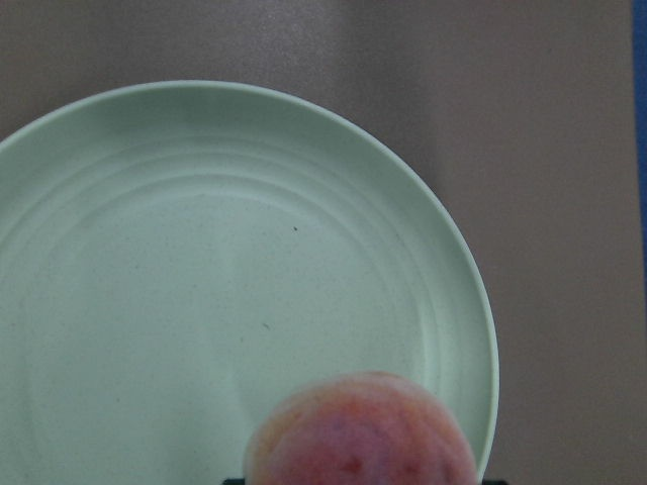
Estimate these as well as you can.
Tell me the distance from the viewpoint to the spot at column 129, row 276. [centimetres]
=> Roughly 19 cm.
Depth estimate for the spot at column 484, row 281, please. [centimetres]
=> Roughly 21 cm.
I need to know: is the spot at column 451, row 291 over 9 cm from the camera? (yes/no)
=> Yes.
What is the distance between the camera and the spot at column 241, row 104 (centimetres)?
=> Roughly 18 cm.
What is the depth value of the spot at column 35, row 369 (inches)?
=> Roughly 7 in.
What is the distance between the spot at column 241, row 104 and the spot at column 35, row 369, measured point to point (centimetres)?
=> Roughly 13 cm.
